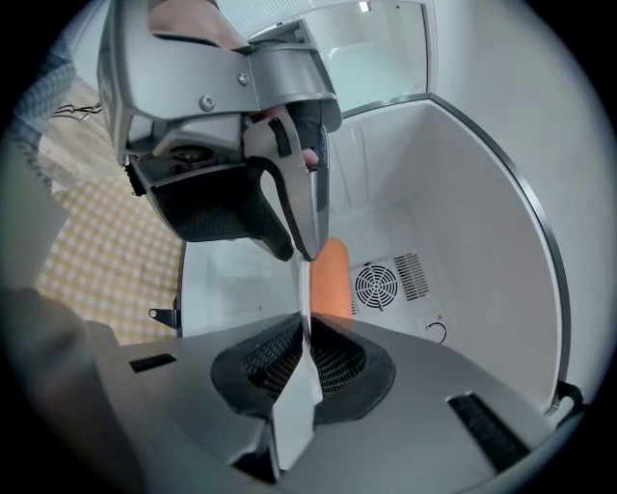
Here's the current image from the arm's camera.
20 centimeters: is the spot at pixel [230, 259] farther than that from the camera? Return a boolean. true
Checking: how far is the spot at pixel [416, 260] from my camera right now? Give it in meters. 0.248 meters
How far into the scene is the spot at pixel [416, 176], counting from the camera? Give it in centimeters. 21.2 centimeters
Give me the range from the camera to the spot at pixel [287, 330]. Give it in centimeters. 6.8 centimeters
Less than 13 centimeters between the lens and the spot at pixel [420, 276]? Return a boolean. false
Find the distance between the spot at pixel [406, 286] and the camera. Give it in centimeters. 24.3 centimeters
